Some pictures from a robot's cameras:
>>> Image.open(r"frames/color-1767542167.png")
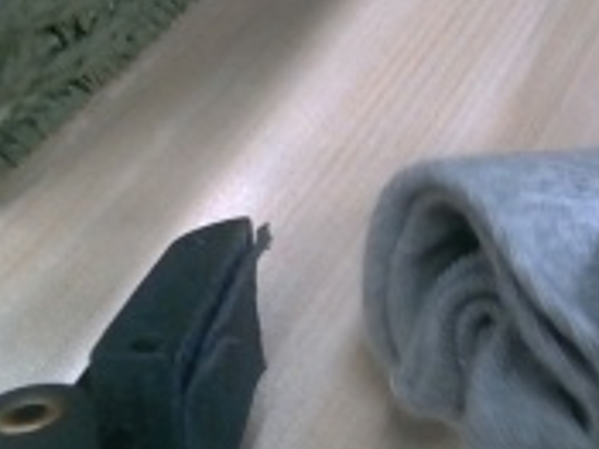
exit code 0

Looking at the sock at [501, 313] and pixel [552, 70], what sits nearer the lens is the sock at [501, 313].
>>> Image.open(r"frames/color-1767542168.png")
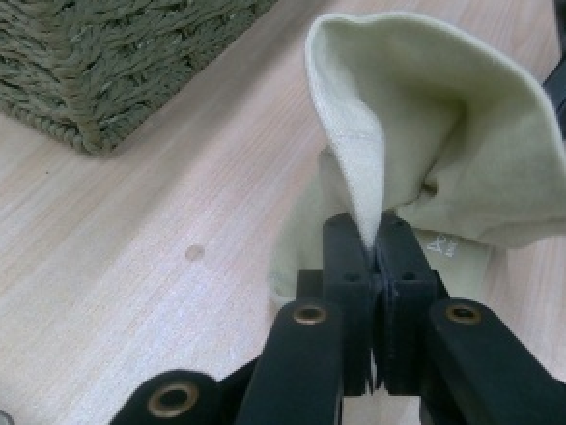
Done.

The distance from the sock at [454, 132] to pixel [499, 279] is 0.072m.
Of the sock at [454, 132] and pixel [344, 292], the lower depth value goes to pixel [344, 292].
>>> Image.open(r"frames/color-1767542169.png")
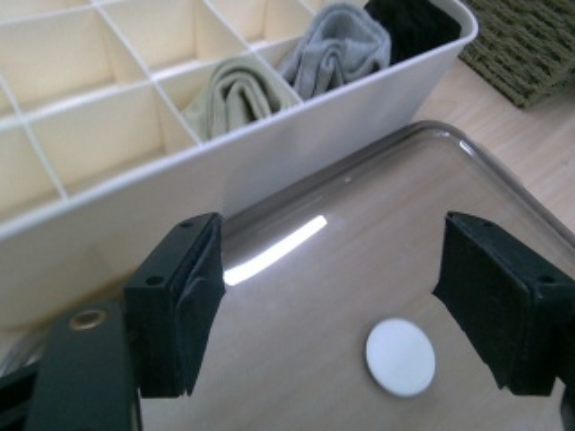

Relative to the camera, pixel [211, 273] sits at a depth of 0.093m.
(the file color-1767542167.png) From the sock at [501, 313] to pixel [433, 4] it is 0.100m.
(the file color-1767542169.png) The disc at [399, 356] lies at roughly 0.184m from the camera.
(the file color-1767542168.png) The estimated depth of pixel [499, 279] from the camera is 0.154m.
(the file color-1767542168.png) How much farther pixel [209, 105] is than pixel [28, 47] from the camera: 0.053m.
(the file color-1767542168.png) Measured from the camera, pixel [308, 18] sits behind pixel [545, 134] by 0.146m.
